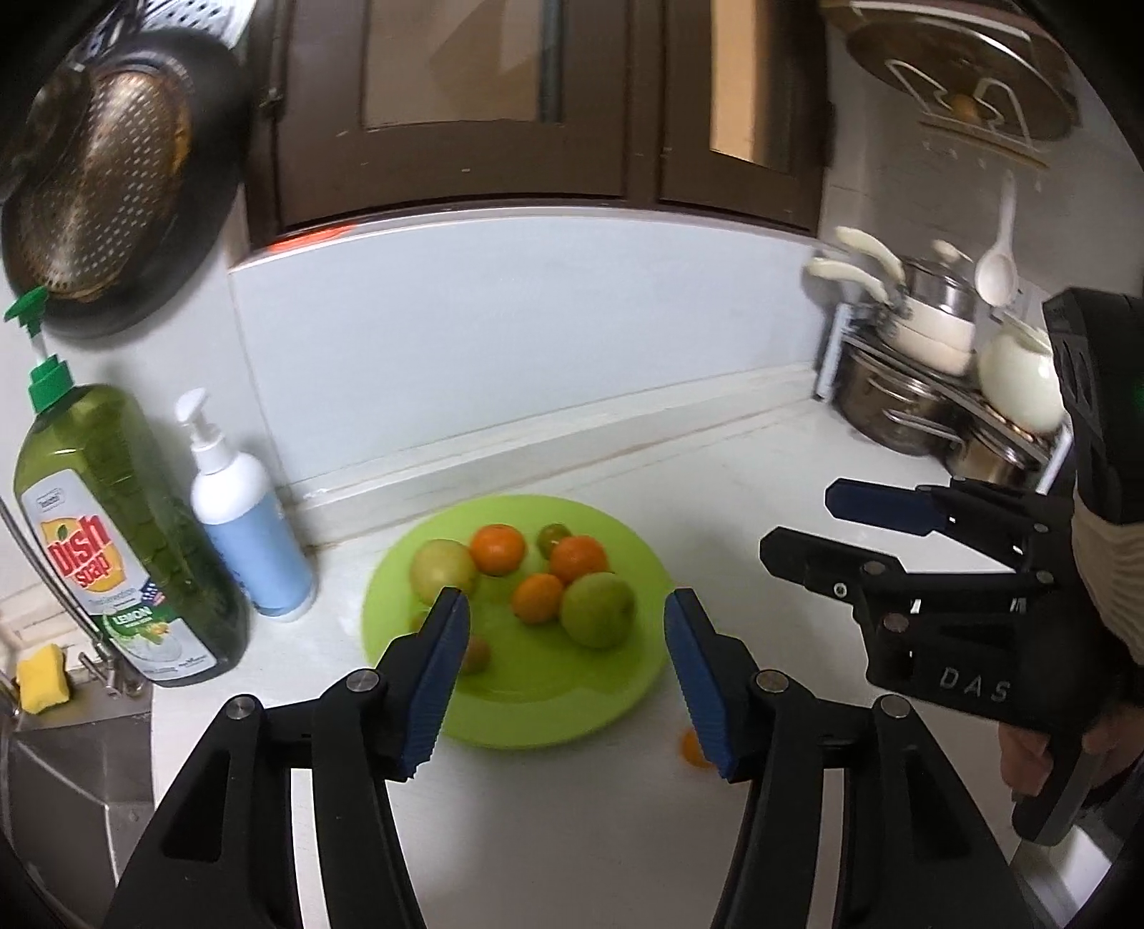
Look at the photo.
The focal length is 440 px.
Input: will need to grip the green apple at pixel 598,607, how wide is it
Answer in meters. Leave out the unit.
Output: 0.047
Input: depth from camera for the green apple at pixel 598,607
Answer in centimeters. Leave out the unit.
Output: 25.9
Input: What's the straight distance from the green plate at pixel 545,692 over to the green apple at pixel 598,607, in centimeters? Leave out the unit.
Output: 6.3
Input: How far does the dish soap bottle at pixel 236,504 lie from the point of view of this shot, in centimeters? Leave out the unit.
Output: 21.6
